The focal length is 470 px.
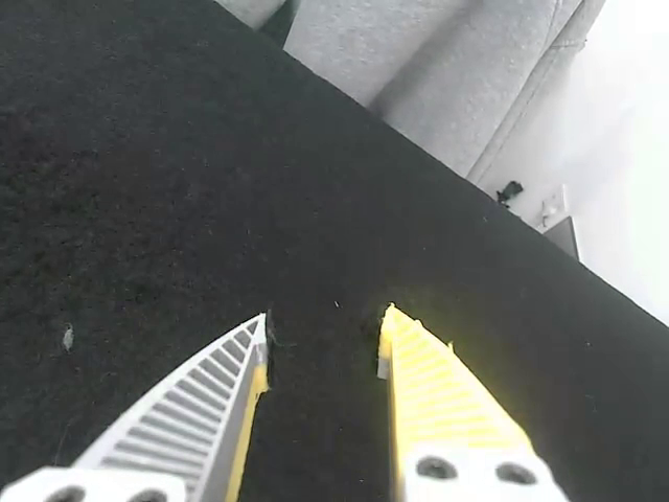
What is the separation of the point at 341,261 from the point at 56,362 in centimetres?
17.6

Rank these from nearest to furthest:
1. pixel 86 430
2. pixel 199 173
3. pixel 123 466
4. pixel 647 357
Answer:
pixel 123 466
pixel 86 430
pixel 199 173
pixel 647 357

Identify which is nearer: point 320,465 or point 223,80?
point 320,465

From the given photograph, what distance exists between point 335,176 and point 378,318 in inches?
4.88

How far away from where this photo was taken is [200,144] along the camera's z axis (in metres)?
0.320

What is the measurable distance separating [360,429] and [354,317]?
0.068 metres

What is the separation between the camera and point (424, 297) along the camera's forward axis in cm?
33.6

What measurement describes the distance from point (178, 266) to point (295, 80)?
0.237 m

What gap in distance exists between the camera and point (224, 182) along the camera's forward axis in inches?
12.24

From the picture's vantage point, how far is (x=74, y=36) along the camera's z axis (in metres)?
0.326

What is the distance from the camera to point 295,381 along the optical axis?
0.250 metres

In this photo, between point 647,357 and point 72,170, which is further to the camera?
point 647,357

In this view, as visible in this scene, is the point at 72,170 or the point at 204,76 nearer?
the point at 72,170

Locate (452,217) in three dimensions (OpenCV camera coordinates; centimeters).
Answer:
(11.5, -2.6, 41.4)

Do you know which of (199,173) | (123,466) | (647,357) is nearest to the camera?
(123,466)

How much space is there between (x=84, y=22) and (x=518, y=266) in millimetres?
394

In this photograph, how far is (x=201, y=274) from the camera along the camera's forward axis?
0.262 meters

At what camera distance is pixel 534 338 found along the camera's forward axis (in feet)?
1.202

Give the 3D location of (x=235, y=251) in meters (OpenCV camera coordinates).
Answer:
(-0.051, 0.003, 0.282)

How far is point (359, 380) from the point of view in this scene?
269 mm

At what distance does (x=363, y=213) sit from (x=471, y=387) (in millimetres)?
268

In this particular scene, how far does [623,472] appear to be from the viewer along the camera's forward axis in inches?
12.76

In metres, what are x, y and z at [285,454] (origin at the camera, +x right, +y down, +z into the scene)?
(-0.016, 0.099, 0.225)
